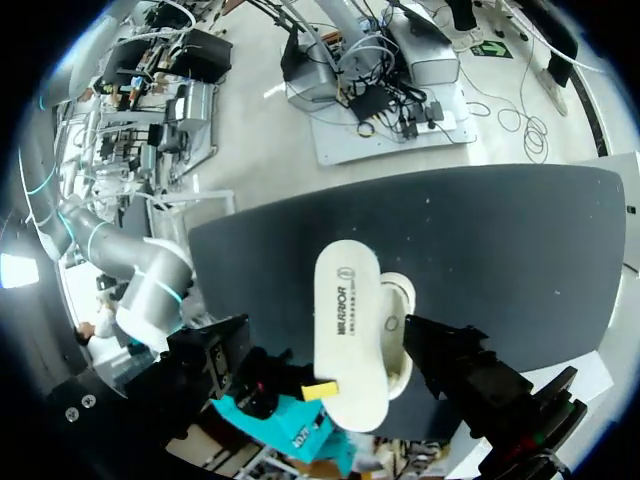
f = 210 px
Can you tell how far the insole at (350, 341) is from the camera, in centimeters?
Roughly 19.9 cm from the viewpoint.
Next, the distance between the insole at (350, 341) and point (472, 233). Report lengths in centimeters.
Best guess: 22.7 cm.
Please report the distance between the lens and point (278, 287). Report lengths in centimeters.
Maybe 43.8 cm.
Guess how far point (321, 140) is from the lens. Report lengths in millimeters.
1008 mm or so.
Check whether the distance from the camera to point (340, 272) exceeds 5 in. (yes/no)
yes
